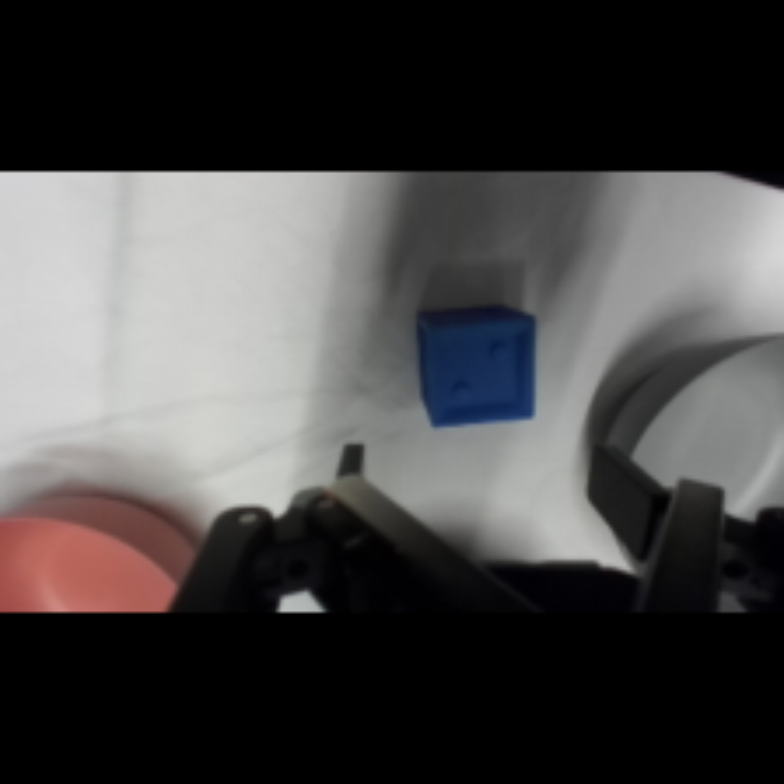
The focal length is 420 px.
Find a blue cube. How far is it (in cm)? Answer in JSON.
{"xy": [477, 365], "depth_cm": 22.2}
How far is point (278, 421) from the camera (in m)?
0.28
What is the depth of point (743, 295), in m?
0.27
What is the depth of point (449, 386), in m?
0.22
